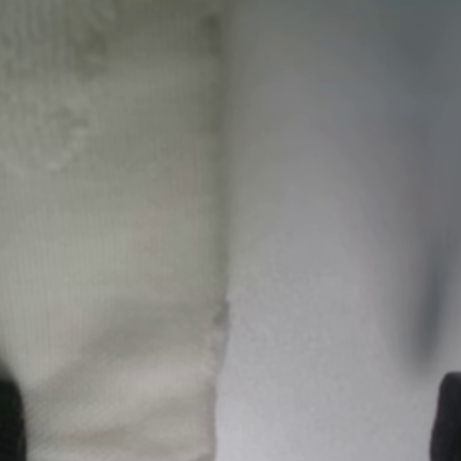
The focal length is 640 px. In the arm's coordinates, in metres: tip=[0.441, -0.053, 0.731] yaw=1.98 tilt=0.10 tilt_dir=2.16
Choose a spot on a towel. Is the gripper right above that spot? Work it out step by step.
Towel: at (69, 253)
Spot straight below the gripper: (215, 381)
Gap right in the image ~ -0.026 m
Gap up in the image ~ 0.030 m
Image right, in the arm's axes = (cos(yaw), sin(yaw)) = (cos(1.98), sin(1.98)) = (-0.398, 0.917)
Image up, in the arm's axes = (-sin(yaw), cos(yaw)) = (-0.917, -0.398)
Move = gap right * image right + gap up * image up = -0.026 * (-0.398, 0.917) + 0.030 * (-0.917, -0.398) = (-0.017, -0.036) m
New position = tip + move = (0.441, -0.053) + (-0.017, -0.036) = (0.424, -0.089) m
Length of the move = sqrt((-0.017)**2 + (-0.036)**2) = 0.040 m
Lined up (within 0.02 m)? 0.040 >= 0.02, so no
